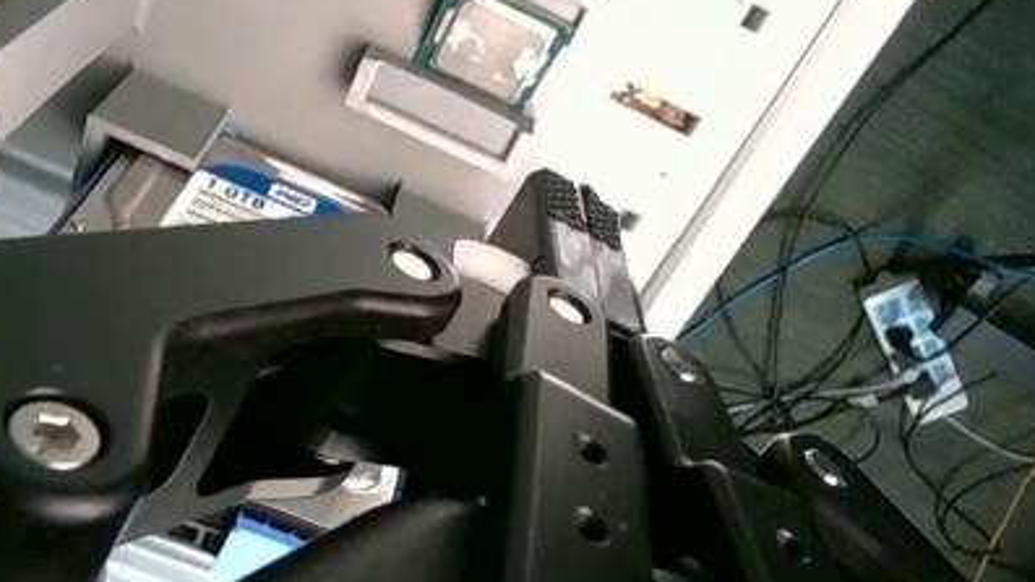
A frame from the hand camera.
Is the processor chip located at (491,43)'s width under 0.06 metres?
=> Yes.
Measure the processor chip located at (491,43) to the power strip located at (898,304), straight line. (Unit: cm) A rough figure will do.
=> 112 centimetres.
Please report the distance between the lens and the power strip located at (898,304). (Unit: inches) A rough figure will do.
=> 51 inches.
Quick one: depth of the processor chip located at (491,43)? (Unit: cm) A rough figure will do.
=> 31 centimetres.
